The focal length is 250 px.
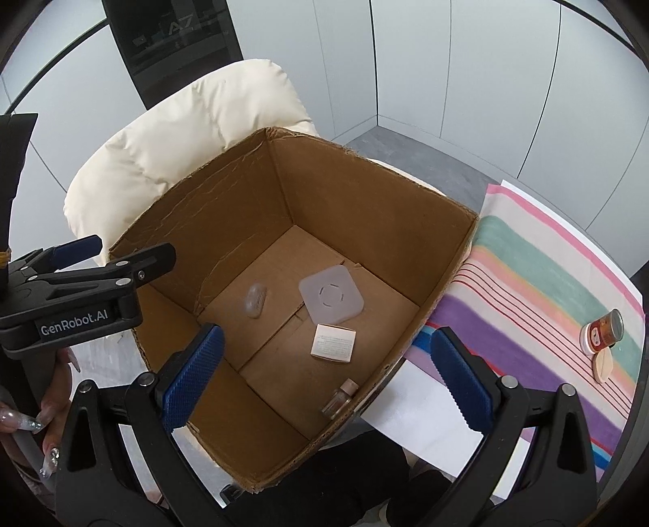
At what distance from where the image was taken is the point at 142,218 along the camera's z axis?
0.791 ft

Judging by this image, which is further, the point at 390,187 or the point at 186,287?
the point at 186,287

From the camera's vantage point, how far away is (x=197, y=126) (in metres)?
0.375

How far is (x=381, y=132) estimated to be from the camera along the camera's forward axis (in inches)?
53.28

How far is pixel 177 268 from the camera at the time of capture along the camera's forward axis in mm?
329

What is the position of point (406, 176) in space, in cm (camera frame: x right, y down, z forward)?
(12.8, -12.6, 36.5)

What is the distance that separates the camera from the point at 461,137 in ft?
3.400

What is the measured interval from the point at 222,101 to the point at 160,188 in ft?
0.660

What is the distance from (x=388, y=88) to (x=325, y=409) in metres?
1.466

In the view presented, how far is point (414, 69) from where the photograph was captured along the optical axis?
3.054ft

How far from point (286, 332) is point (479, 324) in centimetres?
28.8

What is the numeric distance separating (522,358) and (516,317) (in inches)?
2.55

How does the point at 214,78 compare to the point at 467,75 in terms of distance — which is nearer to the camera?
the point at 214,78

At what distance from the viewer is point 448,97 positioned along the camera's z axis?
0.922m

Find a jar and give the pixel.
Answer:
[604,330]

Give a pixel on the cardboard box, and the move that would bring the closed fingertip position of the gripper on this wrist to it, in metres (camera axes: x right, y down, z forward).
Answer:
(211,211), offset (-0.164, -0.102, 0.199)

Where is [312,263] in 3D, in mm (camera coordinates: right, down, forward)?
(-22, 12, 432)

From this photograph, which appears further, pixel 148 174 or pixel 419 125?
pixel 419 125

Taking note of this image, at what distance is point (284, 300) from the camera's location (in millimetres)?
400
